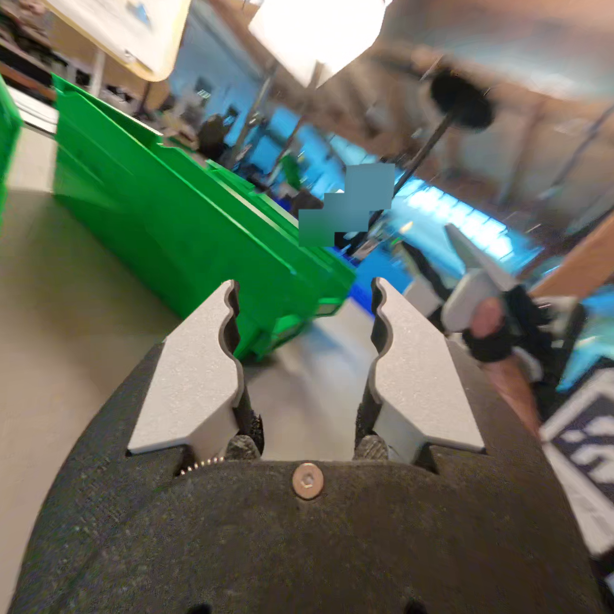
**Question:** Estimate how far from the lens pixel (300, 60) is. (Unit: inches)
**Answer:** Its depth is about 26.3 in.

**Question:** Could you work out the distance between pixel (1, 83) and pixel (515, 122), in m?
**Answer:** Just about 4.857 m.

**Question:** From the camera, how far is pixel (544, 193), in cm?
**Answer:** That's 426.9 cm.

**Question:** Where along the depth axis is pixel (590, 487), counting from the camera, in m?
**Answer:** Roughly 0.443 m from the viewpoint.

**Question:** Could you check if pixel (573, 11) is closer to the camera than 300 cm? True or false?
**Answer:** true

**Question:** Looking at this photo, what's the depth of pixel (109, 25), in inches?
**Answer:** 16.9 in or so.

